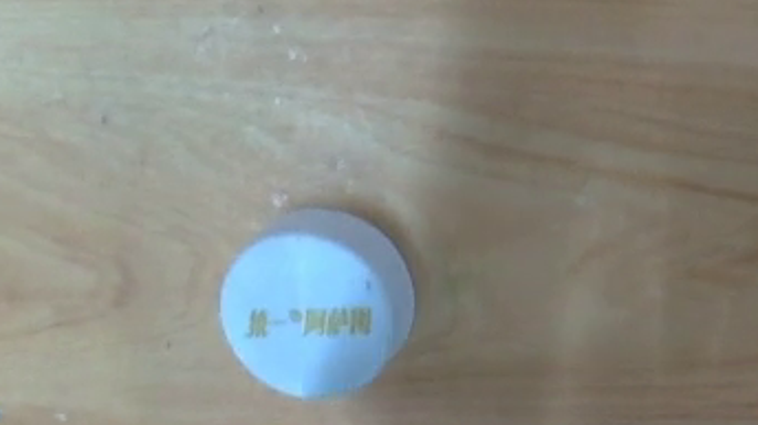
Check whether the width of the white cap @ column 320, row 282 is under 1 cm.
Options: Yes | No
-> No
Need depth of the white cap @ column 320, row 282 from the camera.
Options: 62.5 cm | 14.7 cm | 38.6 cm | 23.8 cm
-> 14.7 cm
